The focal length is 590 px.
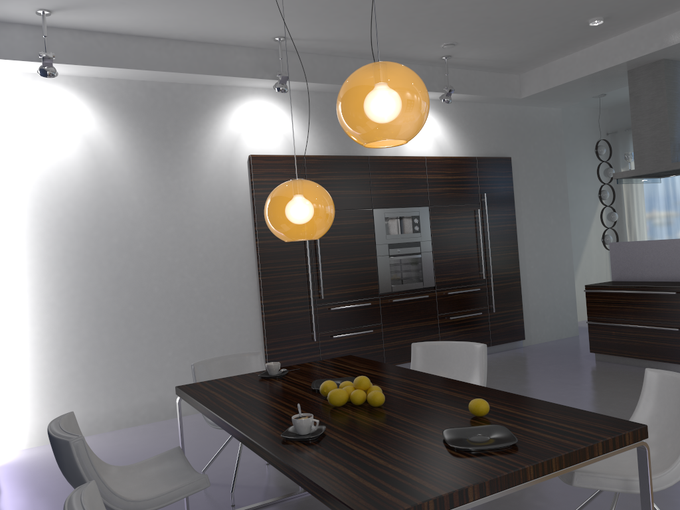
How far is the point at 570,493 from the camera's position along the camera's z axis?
3.31 m

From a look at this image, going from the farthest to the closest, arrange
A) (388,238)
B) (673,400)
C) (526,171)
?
(526,171)
(388,238)
(673,400)

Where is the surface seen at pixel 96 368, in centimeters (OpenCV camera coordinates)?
(-217, 101, 526)

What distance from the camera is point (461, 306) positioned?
7.21 metres

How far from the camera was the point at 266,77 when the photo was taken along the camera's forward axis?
5.81m

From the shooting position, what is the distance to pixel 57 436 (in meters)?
2.40

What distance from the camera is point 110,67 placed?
5.11 metres

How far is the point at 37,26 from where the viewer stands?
191 inches

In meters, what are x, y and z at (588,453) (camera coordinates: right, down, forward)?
(0.79, 0.63, 1.87)

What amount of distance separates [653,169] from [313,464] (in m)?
5.89

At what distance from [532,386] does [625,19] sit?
3.71 meters

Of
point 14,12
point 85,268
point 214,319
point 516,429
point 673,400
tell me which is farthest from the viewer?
point 214,319

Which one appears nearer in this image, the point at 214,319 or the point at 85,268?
the point at 85,268

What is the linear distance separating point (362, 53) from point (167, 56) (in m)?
2.01

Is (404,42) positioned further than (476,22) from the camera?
Yes

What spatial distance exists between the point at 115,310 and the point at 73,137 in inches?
62.6

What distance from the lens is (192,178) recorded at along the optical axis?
5.73 m

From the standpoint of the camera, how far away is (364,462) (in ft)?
6.14

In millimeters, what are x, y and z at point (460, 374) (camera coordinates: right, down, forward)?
(775, 766, 3785)

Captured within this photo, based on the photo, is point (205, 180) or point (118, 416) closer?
point (118, 416)

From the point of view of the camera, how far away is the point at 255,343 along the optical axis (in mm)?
5990

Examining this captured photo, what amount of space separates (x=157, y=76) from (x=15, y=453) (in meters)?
3.49

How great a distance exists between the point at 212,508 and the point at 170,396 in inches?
88.6
